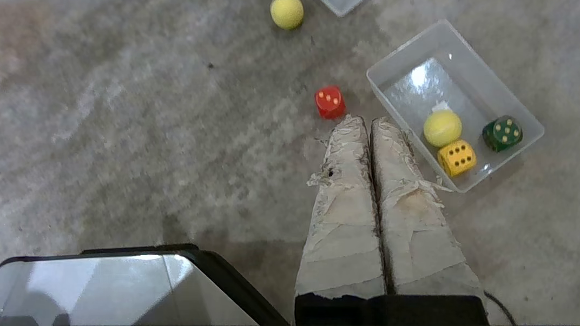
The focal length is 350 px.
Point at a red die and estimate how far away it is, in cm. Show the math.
Location: (329, 102)
Opposite edges: (317, 108), (343, 98)
Size in the image = sqrt((343 - 317)**2 + (108 - 98)**2) = 28 px
Real size ~ 5.1 cm
Distance = focal length * real size / size in the image = 350 * 5.1 / 28 = 63.7 cm
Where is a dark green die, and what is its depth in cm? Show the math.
Location: (501, 133)
Opposite edges: (485, 144), (517, 125)
Size in the image = sqrt((517 - 485)**2 + (144 - 125)**2) = 37 px
Real size ~ 6.0 cm
Distance = focal length * real size / size in the image = 350 * 6.0 / 37 = 56.8 cm
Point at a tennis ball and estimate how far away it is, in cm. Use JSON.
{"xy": [442, 128], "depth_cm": 58.7}
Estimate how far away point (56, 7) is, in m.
0.805
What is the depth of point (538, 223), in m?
0.603
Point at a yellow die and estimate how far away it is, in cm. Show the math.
Location: (456, 157)
Opposite edges: (441, 166), (473, 150)
Size in the image = sqrt((473 - 441)**2 + (166 - 150)**2) = 36 px
Real size ~ 5.9 cm
Distance = focal length * real size / size in the image = 350 * 5.9 / 36 = 57.4 cm
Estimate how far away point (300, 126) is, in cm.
67.9
